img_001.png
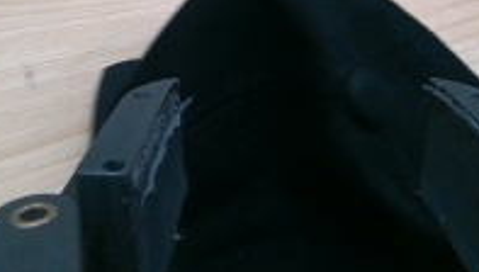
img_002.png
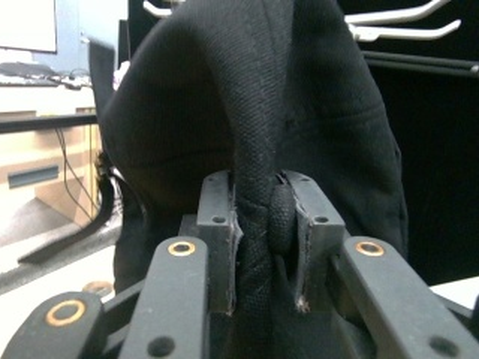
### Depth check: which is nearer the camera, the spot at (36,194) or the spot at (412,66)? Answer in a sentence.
Weighing the spot at (36,194) against the spot at (412,66) for camera distance, the nearer is the spot at (412,66).

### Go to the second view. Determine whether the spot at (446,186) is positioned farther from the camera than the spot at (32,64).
No

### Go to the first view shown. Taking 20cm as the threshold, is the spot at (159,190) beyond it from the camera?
No

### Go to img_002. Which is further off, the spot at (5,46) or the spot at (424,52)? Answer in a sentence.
Of the spot at (5,46) and the spot at (424,52), the one farther from the camera is the spot at (5,46).

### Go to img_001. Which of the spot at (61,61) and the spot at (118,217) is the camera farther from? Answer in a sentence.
Of the spot at (61,61) and the spot at (118,217), the one sitting further away is the spot at (61,61).

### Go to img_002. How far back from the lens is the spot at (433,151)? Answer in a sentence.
Looking through the camera, the spot at (433,151) is about 109.3cm away.

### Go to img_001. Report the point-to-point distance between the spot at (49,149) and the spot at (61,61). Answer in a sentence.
The vector from the spot at (49,149) to the spot at (61,61) has a length of 4.9cm.

